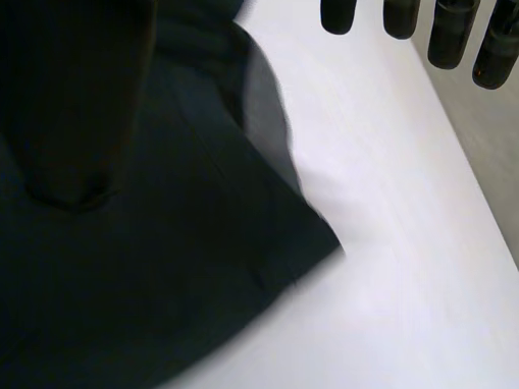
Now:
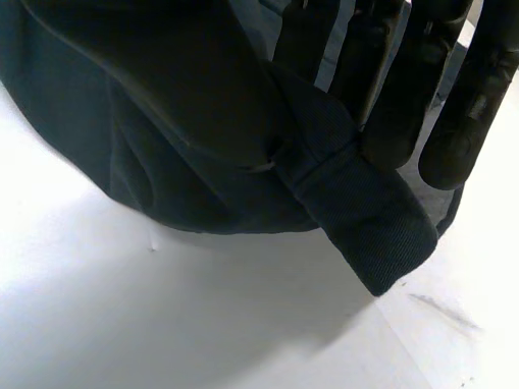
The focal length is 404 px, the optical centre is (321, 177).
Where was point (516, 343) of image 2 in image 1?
out of view
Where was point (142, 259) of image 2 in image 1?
out of view
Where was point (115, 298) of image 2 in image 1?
out of view
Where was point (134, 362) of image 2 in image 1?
out of view
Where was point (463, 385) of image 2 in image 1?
out of view
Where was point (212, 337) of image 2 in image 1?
out of view
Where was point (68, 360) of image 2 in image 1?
out of view
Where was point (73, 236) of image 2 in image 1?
out of view
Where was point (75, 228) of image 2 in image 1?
out of view
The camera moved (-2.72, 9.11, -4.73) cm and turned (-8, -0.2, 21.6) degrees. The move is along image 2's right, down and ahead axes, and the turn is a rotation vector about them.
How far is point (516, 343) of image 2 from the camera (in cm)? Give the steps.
Same point in image 1: out of view, so can't triangulate
Estimated depth ≈ 21.0 cm
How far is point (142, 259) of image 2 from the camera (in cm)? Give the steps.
Same point in image 1: out of view, so can't triangulate
Estimated depth ≈ 13.7 cm
